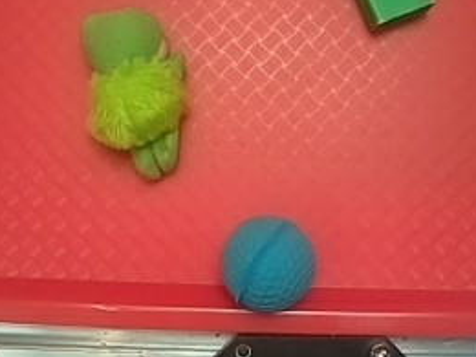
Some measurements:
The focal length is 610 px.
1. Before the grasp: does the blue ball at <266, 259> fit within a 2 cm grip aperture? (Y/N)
N
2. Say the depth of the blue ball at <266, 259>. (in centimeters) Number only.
24.8
